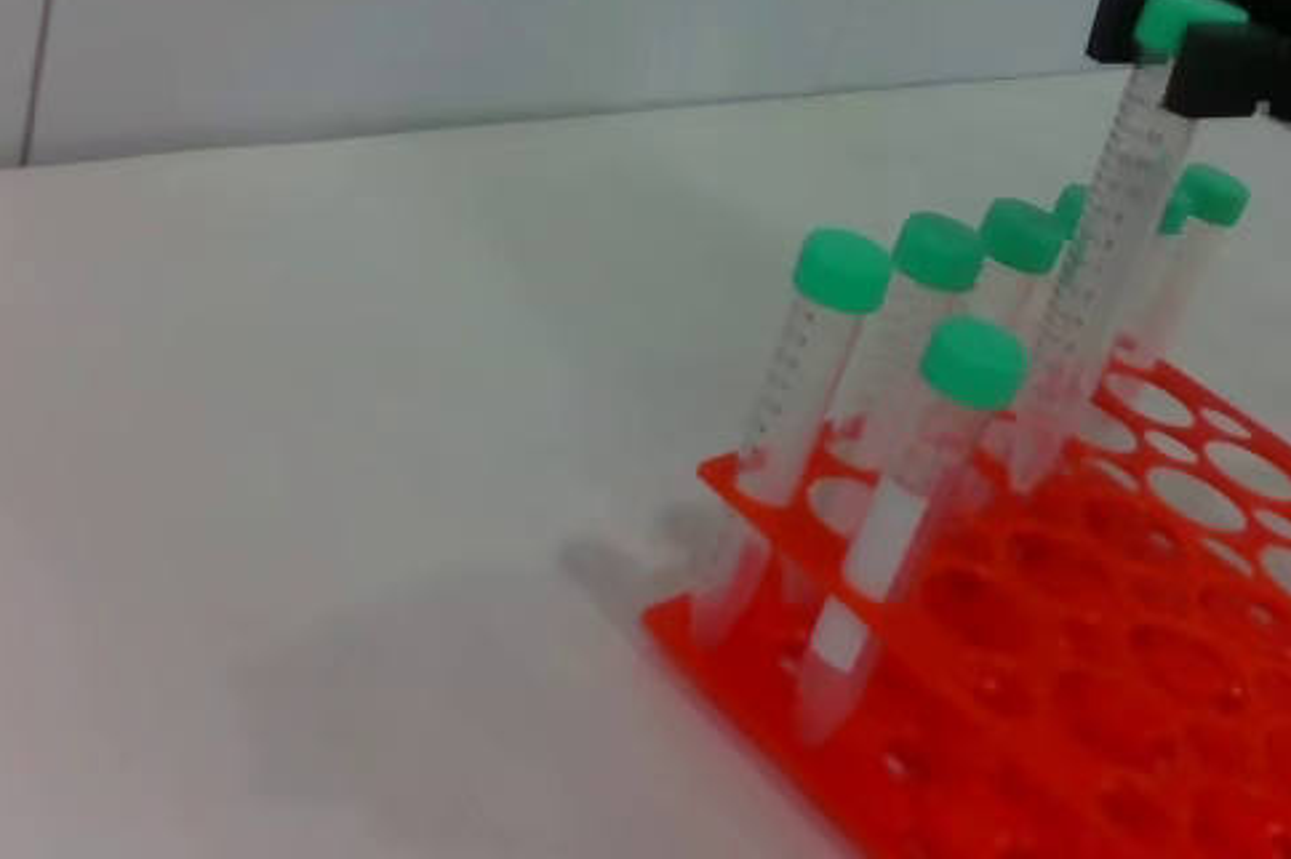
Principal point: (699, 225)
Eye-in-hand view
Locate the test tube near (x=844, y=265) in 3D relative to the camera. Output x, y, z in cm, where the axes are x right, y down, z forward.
(3.1, 0.8, 34.9)

